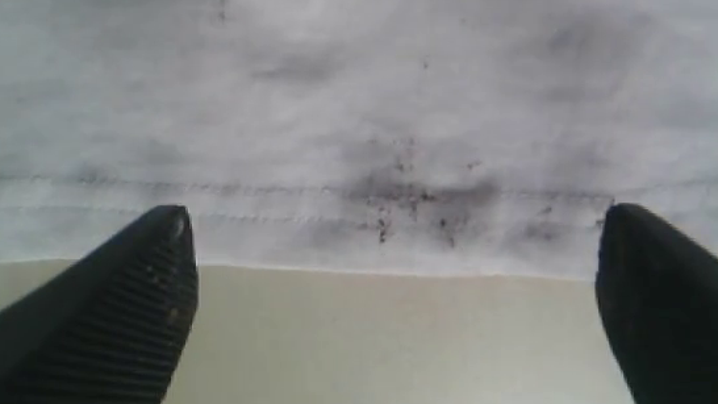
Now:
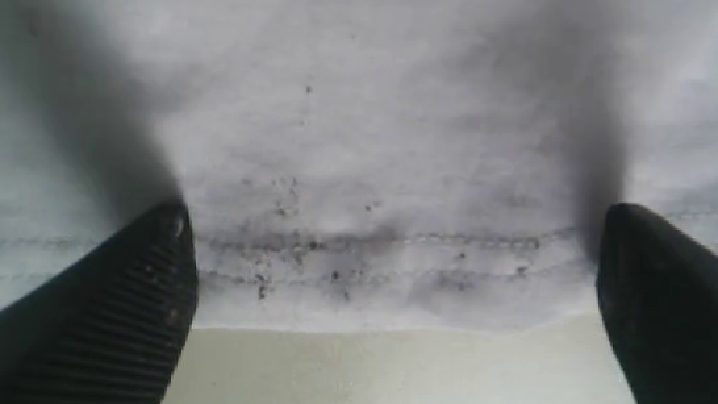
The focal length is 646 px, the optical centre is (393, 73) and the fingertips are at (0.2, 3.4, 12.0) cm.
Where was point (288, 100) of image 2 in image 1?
[409, 74]
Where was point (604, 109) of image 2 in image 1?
[668, 86]
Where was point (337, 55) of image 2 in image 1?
[450, 37]
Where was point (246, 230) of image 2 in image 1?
[372, 181]
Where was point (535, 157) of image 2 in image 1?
[612, 124]
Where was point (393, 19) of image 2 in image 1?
[496, 1]
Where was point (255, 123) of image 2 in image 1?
[382, 92]
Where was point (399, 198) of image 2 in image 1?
[495, 159]
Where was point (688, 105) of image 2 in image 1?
out of view
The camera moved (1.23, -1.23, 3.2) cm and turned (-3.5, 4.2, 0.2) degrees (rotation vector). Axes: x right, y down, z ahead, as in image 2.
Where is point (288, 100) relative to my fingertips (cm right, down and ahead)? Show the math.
Same point in image 1: (409, 74)
Lens distortion: small
Corrected for the turn = (409, 74) rotated by (3.5, -4.2, -0.2) degrees = (362, 34)
Shift in x = 362 − 288 = 74 px
Pixels from centre = 362 − 393 = -31 px
Depth = (focal length × move right − pixels from centre × move ahead) / shift = (646 × 1.23 − (-31) × 3.2) / 74 = (794.58 − (-99.2)) / 74 = 893.78 / 74 = 12.1 cm
Right of the camera = (x − centre x) × depth / focal length = (288 − 393) × 12.1 / 646 = -2.0 cm
Down from the camera = (y − centre y) × depth / focal length = (100 − 73) × 12.1 / 646 = 0.5 cm
Offset = (right, down, depth) − fingertips = (-2.0, 0.5, 12.1) − (0.2, 3.4, 12.0) = (-2.2, -2.9, 0.1) cm
Between the fingers? no
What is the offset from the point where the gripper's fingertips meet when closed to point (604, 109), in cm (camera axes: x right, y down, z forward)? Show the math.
Same point in image 1: (668, 86)
Lens distortion: small
Corrected for the turn = (668, 86) rotated by (3.5, -4.2, -0.2) degrees = (614, 46)
Shift in y = 46 − 109 = -63 px
Pixels from centre = 46 − 73 = -27 px
Depth = (focal length × move down − pixels from centre × move ahead) / shift = (646 × (-1.23) − (-27) × 3.2) / (-63) = (-794.58 − (-86.4)) / (-63) = -708.18 / (-63) = 11.2 cm
Right of the camera = (x − centre x) × depth / focal length = (604 − 393) × 11.2 / 646 = 3.7 cm
Down from the camera = (y − centre y) × depth / focal length = (109 − 73) × 11.2 / 646 = 0.6 cm
Offset = (right, down, depth) − fingertips = (3.7, 0.6, 11.2) − (0.2, 3.4, 12.0) = (3.5, -2.8, -0.8) cm
Between the fingers? no
